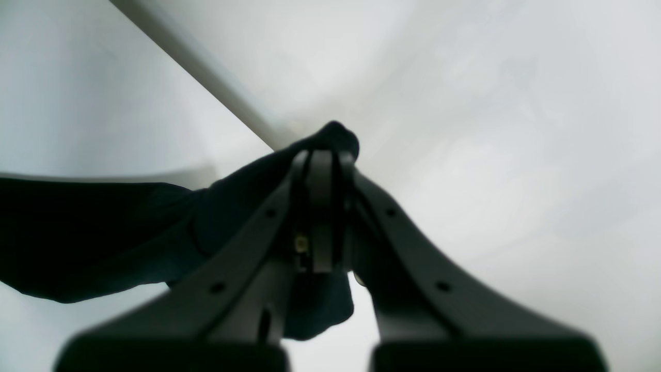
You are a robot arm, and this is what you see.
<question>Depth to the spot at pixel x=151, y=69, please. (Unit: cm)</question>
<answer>54.2</answer>
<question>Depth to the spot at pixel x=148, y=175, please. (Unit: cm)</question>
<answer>50.7</answer>
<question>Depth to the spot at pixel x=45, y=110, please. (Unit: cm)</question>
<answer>45.9</answer>
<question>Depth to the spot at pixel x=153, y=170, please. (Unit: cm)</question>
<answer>51.2</answer>
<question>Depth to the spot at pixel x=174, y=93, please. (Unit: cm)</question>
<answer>55.4</answer>
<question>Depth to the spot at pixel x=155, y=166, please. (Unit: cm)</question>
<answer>51.4</answer>
